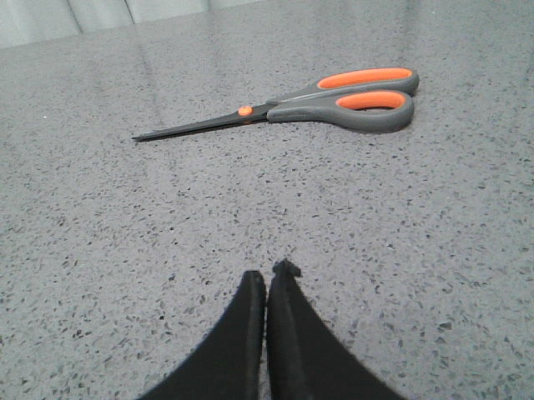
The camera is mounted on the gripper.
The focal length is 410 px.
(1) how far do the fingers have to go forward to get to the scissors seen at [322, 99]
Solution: approx. 0.185 meters
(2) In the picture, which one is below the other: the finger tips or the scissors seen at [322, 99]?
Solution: the finger tips
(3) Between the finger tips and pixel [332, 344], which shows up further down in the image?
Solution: pixel [332, 344]
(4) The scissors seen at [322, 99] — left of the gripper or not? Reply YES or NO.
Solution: NO
